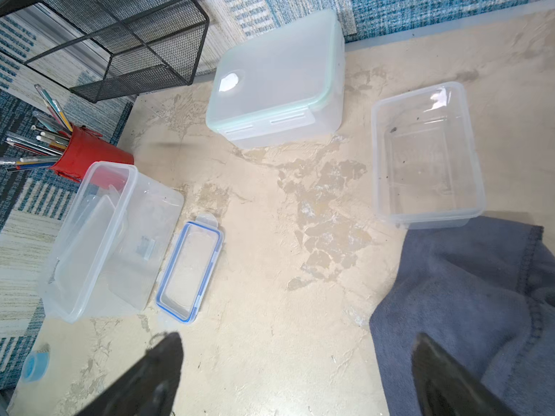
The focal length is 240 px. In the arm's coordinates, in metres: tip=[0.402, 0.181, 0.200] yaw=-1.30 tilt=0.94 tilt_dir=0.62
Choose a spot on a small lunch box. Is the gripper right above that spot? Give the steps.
Small lunch box: pixel (426, 156)
Going straight down, the gripper lands at: (370, 334)
Offset right in the picture ≈ 0.079 m
Offset up in the picture ≈ 0.174 m
Picture right, in the arm's axes = (cos(yaw), sin(yaw)) = (cos(-1.30), sin(-1.30)) = (0.267, -0.964)
Picture up, in the arm's axes = (-sin(yaw), cos(yaw)) = (0.964, 0.267)
Move = offset right × picture right + offset up × picture up = 0.079 × (0.267, -0.964) + 0.174 × (0.964, 0.267) = (0.189, -0.030) m
Target = tip + move = (0.402, 0.181) + (0.189, -0.030) = (0.591, 0.151) m
Length of the move = √(0.189² + (-0.030)²) = 0.191 m
Lined up (within 0.02 m)? 0.191 ≥ 0.02, so no
